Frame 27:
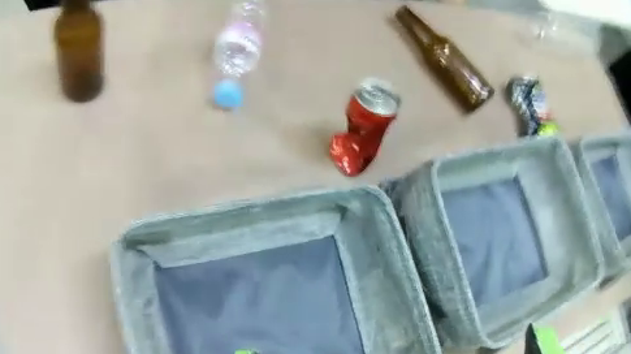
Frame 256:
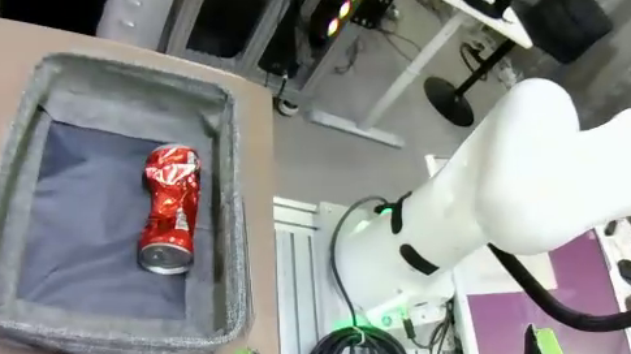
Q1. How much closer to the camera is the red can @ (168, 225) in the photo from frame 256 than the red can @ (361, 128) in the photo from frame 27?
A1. 8 cm.

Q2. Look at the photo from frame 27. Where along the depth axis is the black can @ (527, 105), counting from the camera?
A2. 70 cm.

